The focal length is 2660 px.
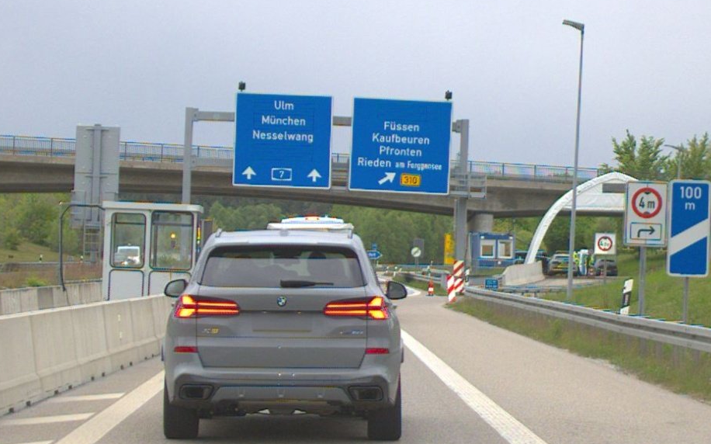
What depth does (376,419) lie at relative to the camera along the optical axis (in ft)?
71.0

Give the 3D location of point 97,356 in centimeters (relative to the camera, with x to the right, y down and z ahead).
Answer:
(-305, 158, 3134)

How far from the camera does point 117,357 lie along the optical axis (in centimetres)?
3341

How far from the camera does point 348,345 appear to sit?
68.1 ft

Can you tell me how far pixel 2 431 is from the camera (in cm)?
2302

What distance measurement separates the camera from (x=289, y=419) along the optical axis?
835 inches

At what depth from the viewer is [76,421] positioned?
2436cm

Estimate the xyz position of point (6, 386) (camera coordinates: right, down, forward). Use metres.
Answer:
(-3.20, 1.50, 24.34)

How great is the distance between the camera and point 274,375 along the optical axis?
20.8 metres

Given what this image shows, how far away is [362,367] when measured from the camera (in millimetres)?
20804

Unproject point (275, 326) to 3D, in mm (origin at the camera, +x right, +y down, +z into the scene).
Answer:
(-622, 814, 20802)

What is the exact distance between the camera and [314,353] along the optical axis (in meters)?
20.8
